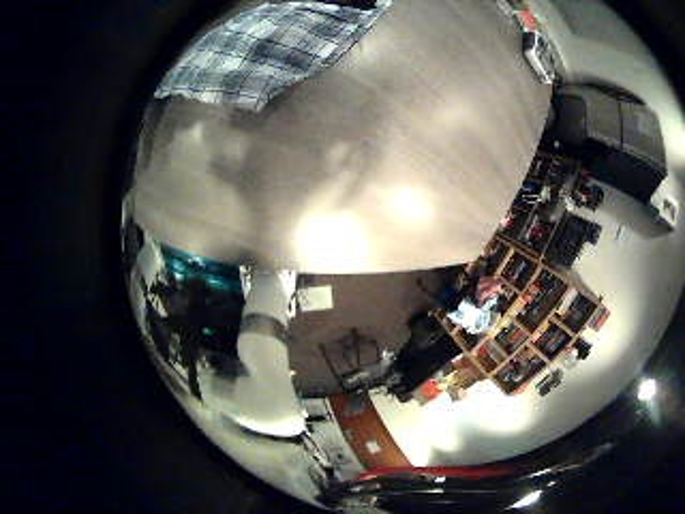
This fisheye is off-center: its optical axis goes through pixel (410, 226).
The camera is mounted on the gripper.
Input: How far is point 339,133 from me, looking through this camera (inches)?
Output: 7.4 inches.
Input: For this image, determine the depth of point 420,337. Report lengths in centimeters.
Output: 170.1 centimeters.
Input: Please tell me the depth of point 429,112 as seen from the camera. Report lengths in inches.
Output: 9.2 inches.
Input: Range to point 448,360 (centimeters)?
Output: 175.6 centimeters.
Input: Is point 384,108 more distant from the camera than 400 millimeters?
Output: Nope.
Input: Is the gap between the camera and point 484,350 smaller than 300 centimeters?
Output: Yep.
